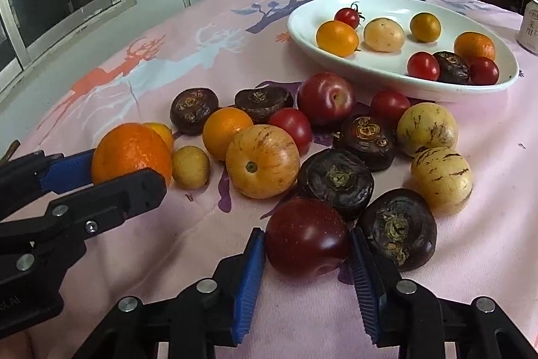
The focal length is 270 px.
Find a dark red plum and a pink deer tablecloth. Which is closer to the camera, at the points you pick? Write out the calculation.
Dark red plum: pixel (307, 241), depth ≈ 11.1 cm
Pink deer tablecloth: pixel (527, 175), depth ≈ 16.0 cm
Depths: 11.1 < 16.0
Answer: dark red plum
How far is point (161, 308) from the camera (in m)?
0.070
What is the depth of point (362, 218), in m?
0.132
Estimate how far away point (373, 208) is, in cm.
13.4
